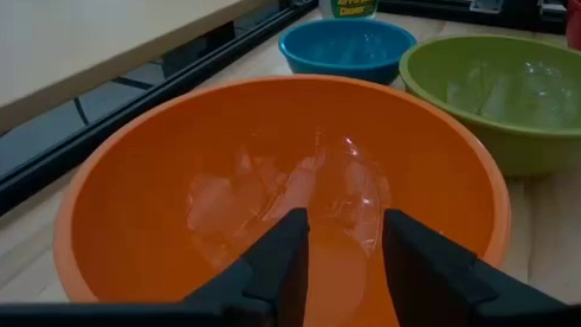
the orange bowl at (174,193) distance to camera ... 267 mm
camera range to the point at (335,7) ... 640 mm
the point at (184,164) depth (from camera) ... 274 mm
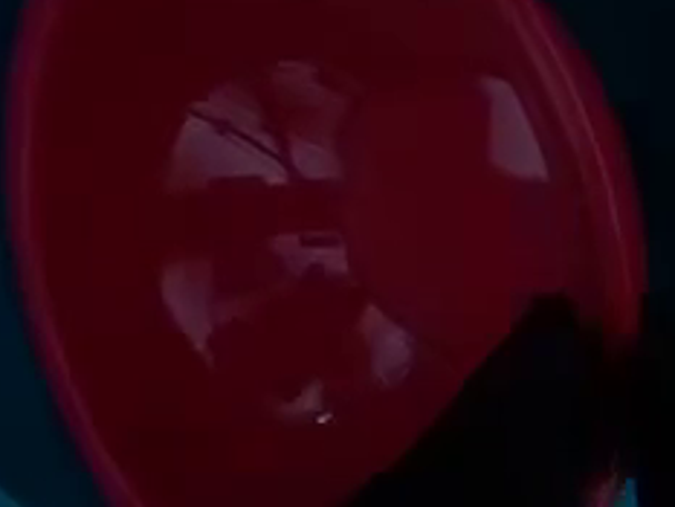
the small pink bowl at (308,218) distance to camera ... 141 mm
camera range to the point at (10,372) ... 160 mm
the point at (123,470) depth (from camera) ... 155 mm
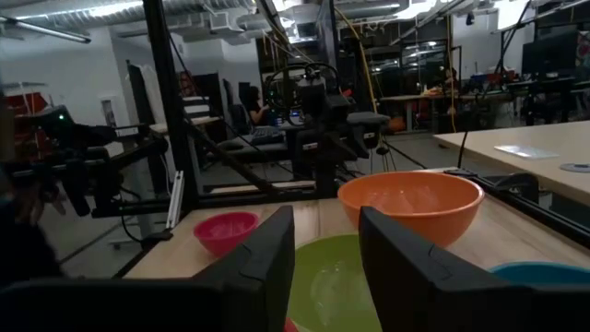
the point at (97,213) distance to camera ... 792 mm
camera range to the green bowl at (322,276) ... 382 mm
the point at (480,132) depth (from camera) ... 1326 mm
